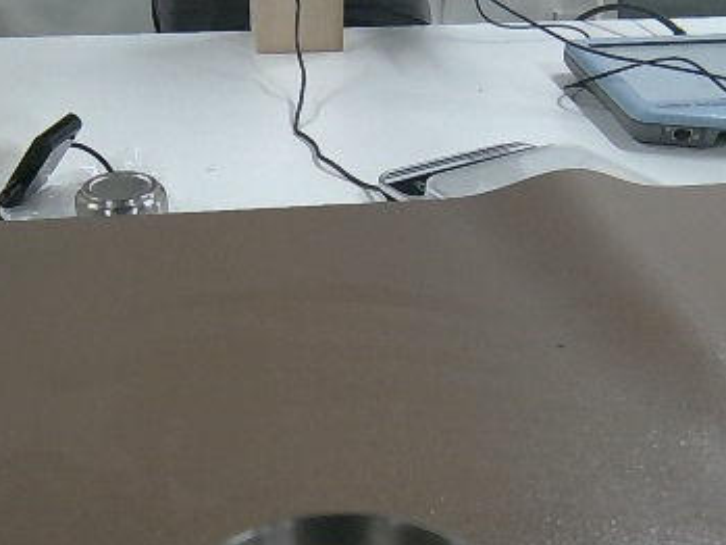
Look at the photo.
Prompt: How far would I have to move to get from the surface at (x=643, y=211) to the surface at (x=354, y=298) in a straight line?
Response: 6.4 inches

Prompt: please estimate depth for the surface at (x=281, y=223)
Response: 17.8 inches

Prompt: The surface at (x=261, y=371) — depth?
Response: 13.7 inches

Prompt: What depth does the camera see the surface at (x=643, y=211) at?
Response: 18.5 inches

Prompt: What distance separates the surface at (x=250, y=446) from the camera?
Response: 12.2 inches

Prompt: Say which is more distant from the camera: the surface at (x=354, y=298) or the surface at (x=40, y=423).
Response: the surface at (x=354, y=298)

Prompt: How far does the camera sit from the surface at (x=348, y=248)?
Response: 17.0 inches

